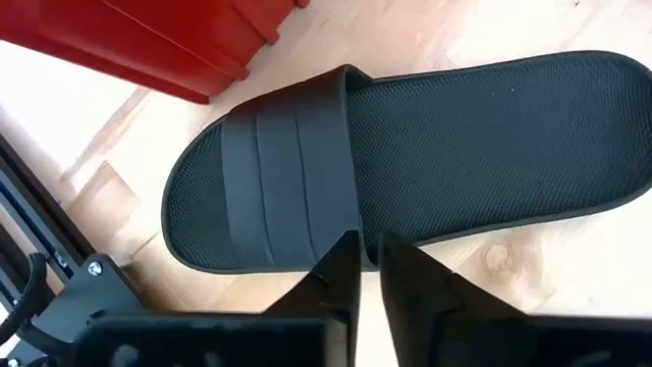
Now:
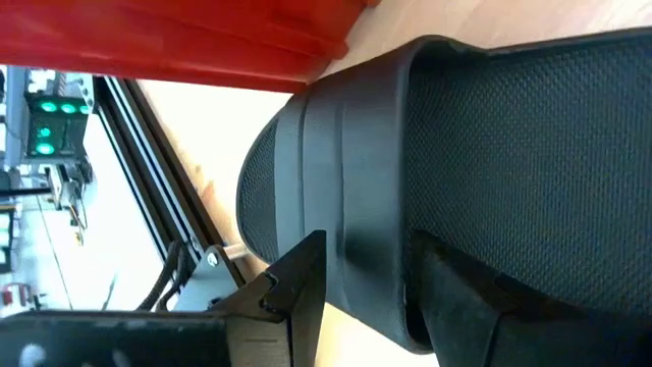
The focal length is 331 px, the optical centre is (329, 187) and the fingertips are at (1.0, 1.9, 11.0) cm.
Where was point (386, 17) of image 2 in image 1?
[280, 53]
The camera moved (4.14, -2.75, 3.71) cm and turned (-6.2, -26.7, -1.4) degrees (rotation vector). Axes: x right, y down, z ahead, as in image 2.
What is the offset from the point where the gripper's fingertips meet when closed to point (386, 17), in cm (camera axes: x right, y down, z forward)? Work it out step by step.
Same point in image 1: (280, 53)
Lens distortion: small
Without the rotation = (280, 53) rotated by (6.2, 26.7, 1.4) degrees = (444, 2)
Shift in x = 444 - 386 = 58 px
Pixels from centre = 444 - 329 = 115 px
Depth = (focal length * move right - pixels from centre * move ahead) / shift = (331 * 4.14 - 115 * 3.71) / 58 = (1370.34 - 426.65) / 58 = 943.69 / 58 = 16.3 cm
Right of the camera = (x - centre x) * depth / focal length = (386 - 329) * 16.3 / 331 = 2.8 cm
Down from the camera = (y - centre y) * depth / focal length = (17 - 187) * 16.3 / 331 = -8.4 cm
From the fingertips = (right, down, depth) - fingertips = (2.8, -8.4, 16.3) - (1.0, 1.9, 11.0) = (1.8, -10.3, 5.3) cm
Between the fingers? no
